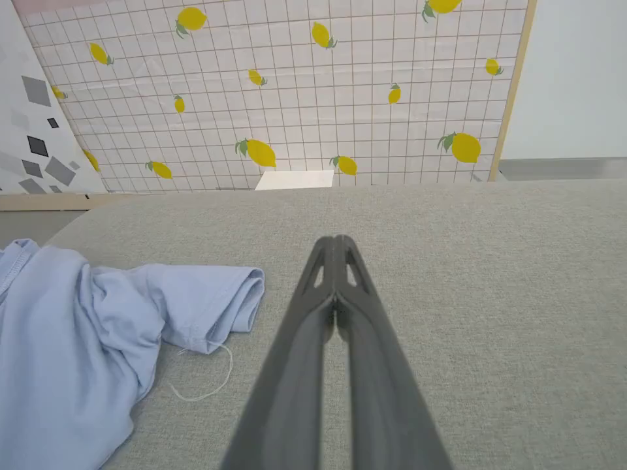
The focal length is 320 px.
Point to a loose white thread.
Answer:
(215, 391)

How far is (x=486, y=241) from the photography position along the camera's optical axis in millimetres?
317

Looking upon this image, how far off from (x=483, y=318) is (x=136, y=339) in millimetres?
259

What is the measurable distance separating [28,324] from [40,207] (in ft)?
4.27

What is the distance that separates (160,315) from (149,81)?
2.766ft

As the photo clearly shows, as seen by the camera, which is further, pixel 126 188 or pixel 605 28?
pixel 126 188

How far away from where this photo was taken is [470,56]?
734 mm

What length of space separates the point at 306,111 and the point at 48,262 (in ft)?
2.38

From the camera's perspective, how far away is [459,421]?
0.638 feet

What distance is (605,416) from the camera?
0.19 meters

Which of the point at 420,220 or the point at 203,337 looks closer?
the point at 203,337

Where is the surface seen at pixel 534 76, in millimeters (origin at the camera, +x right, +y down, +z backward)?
(663, -478, -900)

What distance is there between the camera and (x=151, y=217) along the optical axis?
1.417 ft

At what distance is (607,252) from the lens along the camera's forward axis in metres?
0.29

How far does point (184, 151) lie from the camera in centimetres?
98.4

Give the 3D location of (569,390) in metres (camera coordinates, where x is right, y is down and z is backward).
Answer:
(0.167, 0.102, -0.200)

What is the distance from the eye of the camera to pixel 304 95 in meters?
0.84

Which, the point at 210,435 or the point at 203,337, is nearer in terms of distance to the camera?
the point at 210,435
